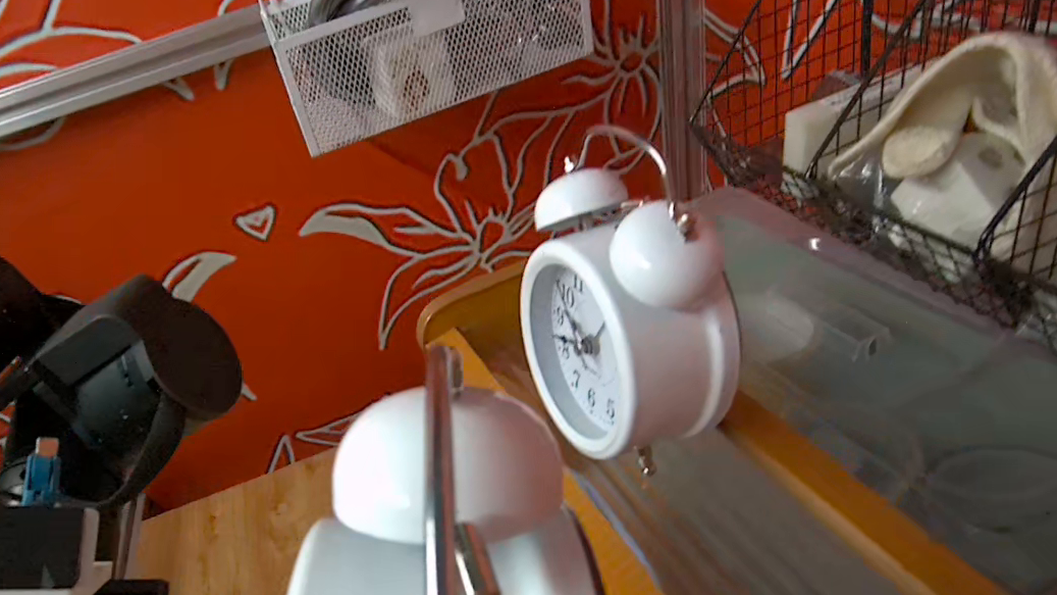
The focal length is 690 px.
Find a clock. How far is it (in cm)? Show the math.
Location: (625, 290)
Edge pixels: (593, 169), (656, 440)
Size in the image = √((656 - 593)² + (440 - 169)²) = 278 px
Actual size ≈ 9.6 cm
Depth = focal length · actual size / size in the image = 690 · 9.6 / 278 = 23.8 cm
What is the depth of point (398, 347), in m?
0.85
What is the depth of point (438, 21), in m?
0.52
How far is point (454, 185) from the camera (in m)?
0.76
